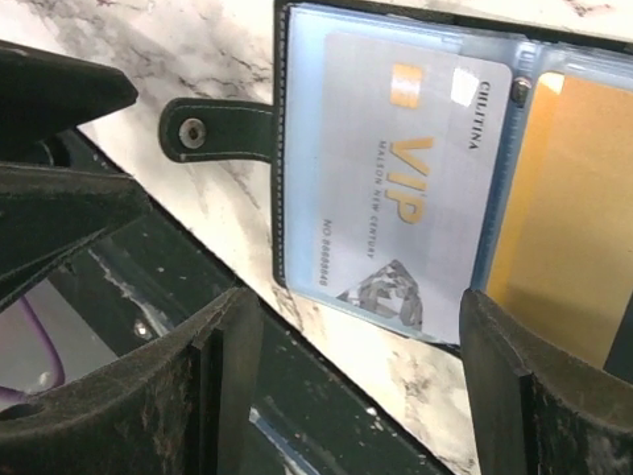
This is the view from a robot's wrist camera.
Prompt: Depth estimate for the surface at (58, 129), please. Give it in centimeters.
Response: 21

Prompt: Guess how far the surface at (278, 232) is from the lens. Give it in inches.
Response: 8

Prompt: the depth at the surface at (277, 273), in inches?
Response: 8

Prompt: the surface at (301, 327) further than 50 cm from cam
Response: No.

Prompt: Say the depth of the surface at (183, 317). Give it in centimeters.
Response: 30

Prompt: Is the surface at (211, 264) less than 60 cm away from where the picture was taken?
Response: Yes.

